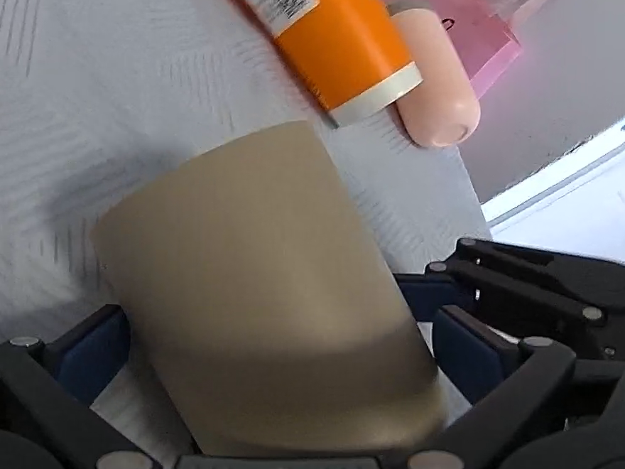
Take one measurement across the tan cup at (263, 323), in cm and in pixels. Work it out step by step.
True span ≈ 6.9 cm
Edge pixels: (159, 377), (384, 261)
Apparent span = √((384 - 159)² + (377 - 261)²) = 253 px
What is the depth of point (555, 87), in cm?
79.3
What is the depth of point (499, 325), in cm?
17.5
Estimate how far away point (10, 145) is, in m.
0.16
